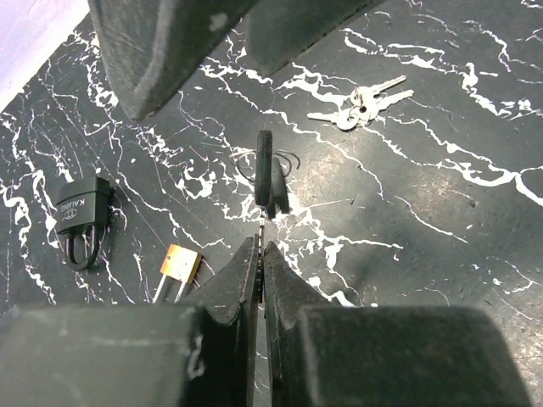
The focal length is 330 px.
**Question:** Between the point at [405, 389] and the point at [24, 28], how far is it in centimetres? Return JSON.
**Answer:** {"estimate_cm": 62.2}

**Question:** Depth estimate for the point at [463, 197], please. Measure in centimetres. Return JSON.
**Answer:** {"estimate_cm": 21.9}

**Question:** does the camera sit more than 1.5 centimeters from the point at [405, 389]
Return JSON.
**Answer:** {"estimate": true}

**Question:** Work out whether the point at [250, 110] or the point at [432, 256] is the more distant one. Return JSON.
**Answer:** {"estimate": "point at [250, 110]"}

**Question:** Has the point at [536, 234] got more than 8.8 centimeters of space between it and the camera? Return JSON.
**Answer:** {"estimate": true}

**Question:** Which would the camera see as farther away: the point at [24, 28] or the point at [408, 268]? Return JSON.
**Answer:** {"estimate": "point at [24, 28]"}

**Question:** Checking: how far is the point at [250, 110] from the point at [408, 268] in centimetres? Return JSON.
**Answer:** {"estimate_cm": 19.2}

